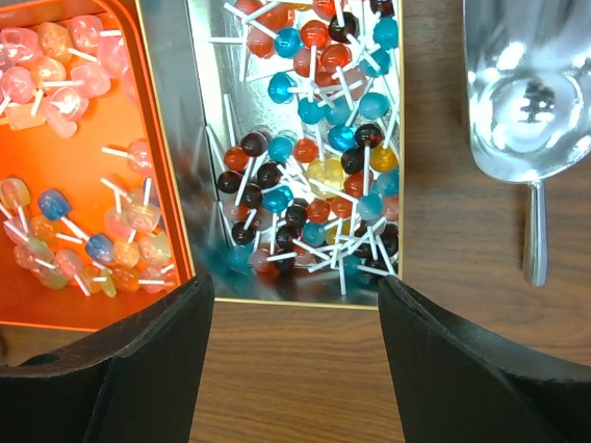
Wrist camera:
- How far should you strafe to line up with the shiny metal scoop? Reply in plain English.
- Looks like 3.9 inches right.
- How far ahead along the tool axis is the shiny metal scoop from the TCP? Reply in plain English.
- About 3.3 inches.
